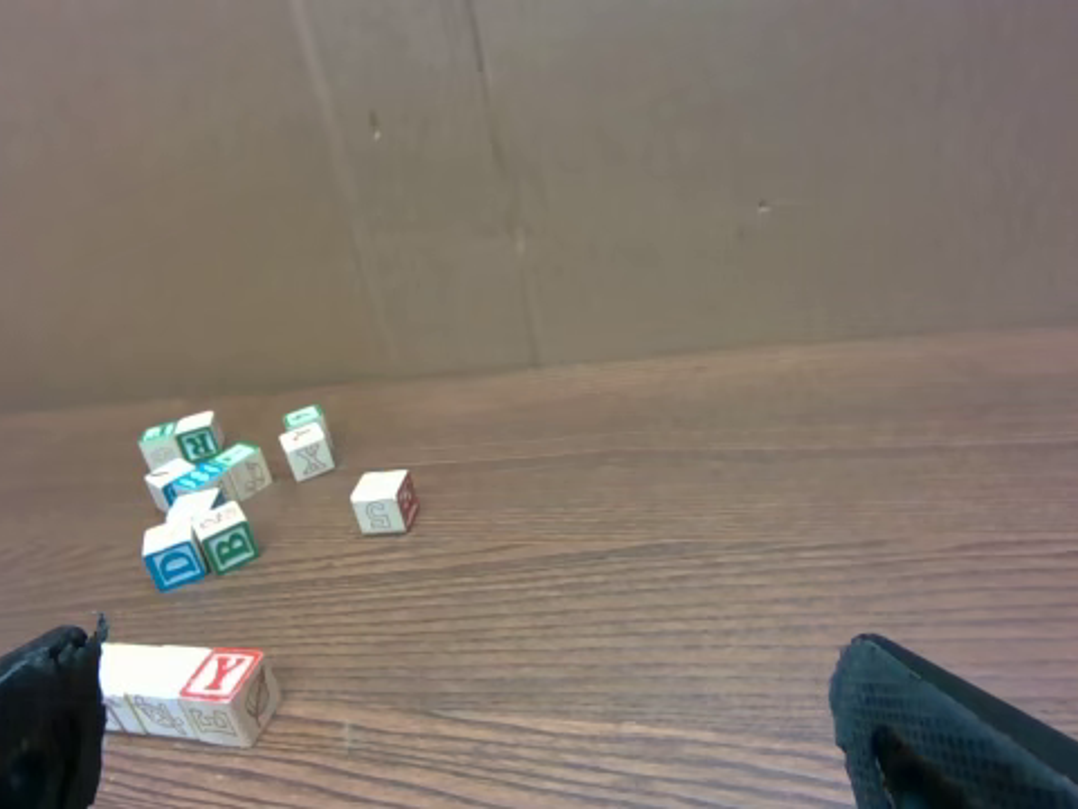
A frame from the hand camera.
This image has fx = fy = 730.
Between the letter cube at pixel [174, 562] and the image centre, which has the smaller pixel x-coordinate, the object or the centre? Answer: The object.
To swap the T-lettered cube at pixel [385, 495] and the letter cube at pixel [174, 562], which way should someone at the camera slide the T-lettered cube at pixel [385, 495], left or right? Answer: Left.
